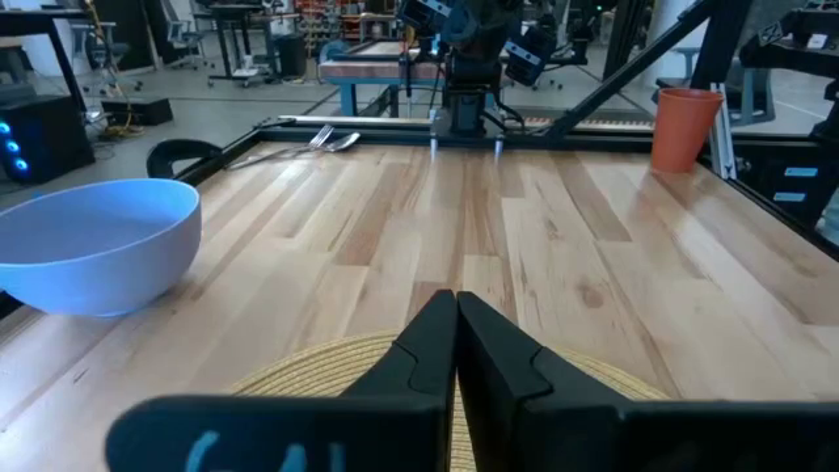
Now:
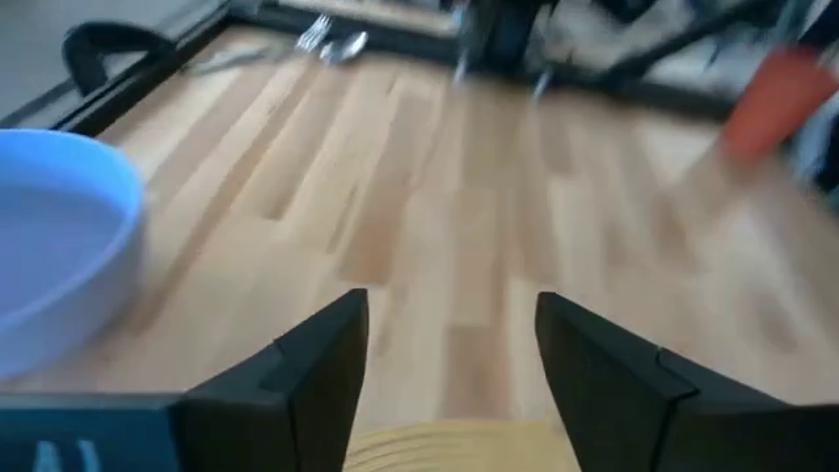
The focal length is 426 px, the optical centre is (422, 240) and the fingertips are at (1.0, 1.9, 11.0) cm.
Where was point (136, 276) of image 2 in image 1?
[189, 271]
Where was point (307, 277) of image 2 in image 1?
[311, 265]
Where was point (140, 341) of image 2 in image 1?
[193, 304]
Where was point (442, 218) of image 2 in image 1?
[414, 227]
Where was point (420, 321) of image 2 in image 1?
[392, 281]
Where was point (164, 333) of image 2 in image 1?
[209, 299]
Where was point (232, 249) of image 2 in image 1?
[258, 256]
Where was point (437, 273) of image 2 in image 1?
[407, 256]
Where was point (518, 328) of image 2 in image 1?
[470, 281]
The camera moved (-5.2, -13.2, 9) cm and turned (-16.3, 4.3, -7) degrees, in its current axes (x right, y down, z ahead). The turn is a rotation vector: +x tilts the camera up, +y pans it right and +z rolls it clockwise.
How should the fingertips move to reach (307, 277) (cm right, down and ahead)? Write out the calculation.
In image 1: (311, 265)
Lens distortion: small
Without the rotation = (311, 265) rotated by (16.3, -4.3, 7) degrees = (277, 125)
Parallax in y = 125 - 277 = -152 px
Pixels from centre = 125 - 240 = -115 px
Depth = (focal length * move down - pixels from centre * move ahead) / parallax = (426 * (-13.2) - (-115) * 9) / (-152) = (-5623.2 - (-1035)) / (-152) = -4588.2 / (-152) = 30.2 cm
Right of the camera = (x - centre x) * depth / focal length = (307 - 422) * 30.2 / 426 = -8.2 cm
Down from the camera = (y - centre y) * depth / focal length = (277 - 240) * 30.2 / 426 = 2.6 cm
Offset = (right, down, depth) - fingertips = (-8.2, 2.6, 30.2) - (1.0, 1.9, 11.0) = (-9.2, 0.7, 19.2) cm
If I closed now, would that point be between the fingertips? no
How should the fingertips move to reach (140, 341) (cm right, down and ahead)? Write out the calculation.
In image 1: (193, 304)
Lens distortion: small
Without the rotation = (193, 304) rotated by (16.3, -4.3, 7) degrees = (149, 150)
Parallax in y = 150 - 341 = -191 px
Pixels from centre = 150 - 240 = -90 px
Depth = (focal length * move down - pixels from centre * move ahead) / parallax = (426 * (-13.2) - (-90) * 9) / (-191) = (-5623.2 - (-810)) / (-191) = -4813.2 / (-191) = 25.2 cm
Right of the camera: about -16.9 cm
Down from the camera: about 6.0 cm
Offset = (right, down, depth) - fingertips = (-16.9, 6.0, 25.2) - (1.0, 1.9, 11.0) = (-17.9, 4.1, 14.2) cm
If I closed now, would that point be between the fingertips? no
